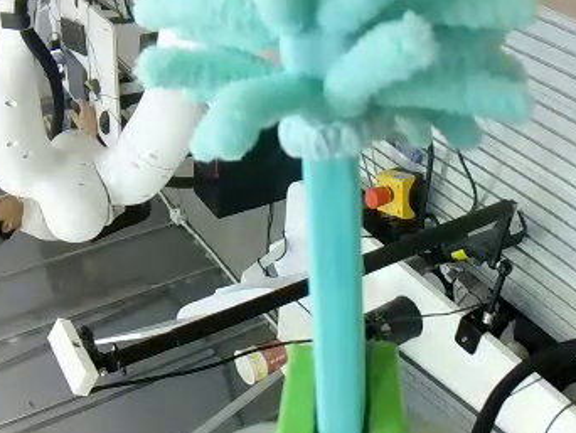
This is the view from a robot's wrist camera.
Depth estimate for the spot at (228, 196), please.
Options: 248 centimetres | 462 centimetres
248 centimetres
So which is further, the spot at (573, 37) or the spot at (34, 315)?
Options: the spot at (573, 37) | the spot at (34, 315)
the spot at (34, 315)
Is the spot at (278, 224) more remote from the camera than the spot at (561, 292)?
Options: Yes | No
Yes
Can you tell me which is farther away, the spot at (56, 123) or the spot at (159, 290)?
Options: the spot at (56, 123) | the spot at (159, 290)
the spot at (159, 290)
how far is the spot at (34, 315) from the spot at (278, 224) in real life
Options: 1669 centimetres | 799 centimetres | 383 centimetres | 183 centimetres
183 centimetres
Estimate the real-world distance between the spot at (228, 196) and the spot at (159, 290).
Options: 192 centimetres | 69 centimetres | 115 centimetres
192 centimetres
